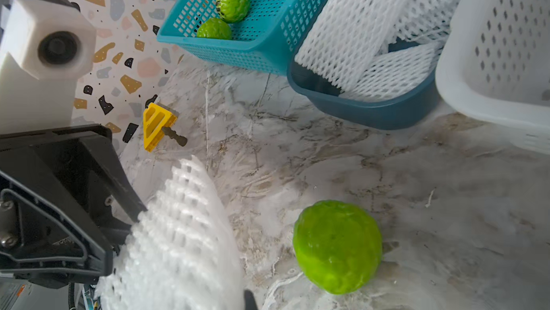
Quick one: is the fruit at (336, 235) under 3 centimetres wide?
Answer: no
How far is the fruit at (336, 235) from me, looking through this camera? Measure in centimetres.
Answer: 21.2 centimetres
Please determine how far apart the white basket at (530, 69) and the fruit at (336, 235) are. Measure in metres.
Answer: 0.209 metres
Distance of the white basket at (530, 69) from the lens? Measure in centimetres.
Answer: 22.3 centimetres
